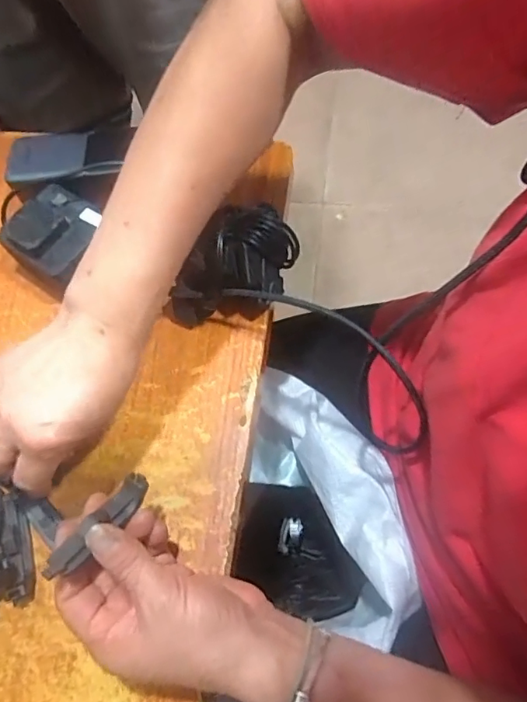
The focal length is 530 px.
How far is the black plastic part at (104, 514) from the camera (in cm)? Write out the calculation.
Endpoints: (46, 579), (147, 480)
Physical size ≈ 8.6 cm
Apparent size = √((147 - 46)² + (579 - 480)²) = 141 px
Distance = focal length × physical size / apparent size = 530 × 8.6 / 141 = 32.3 cm
